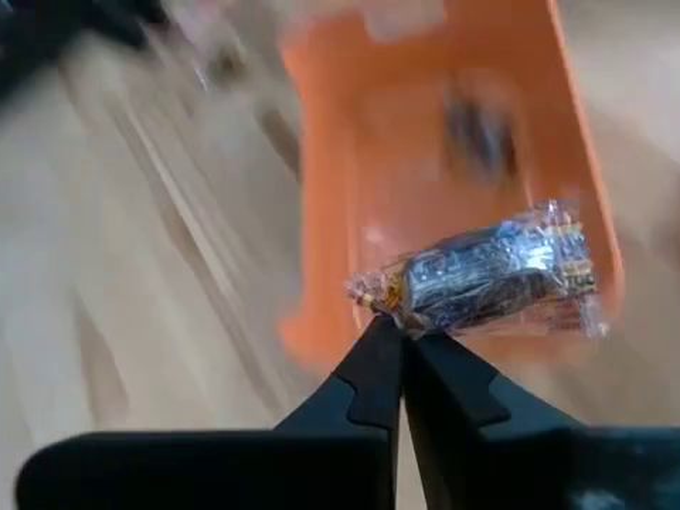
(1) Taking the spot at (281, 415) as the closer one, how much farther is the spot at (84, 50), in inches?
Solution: 8
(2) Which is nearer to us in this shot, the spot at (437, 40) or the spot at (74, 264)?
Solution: spot at (437, 40)
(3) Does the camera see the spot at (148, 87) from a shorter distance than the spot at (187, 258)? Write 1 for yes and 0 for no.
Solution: 0
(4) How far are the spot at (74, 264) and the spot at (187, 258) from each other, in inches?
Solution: 4
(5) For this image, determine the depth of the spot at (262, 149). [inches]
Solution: 14
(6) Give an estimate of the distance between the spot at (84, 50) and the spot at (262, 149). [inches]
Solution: 10
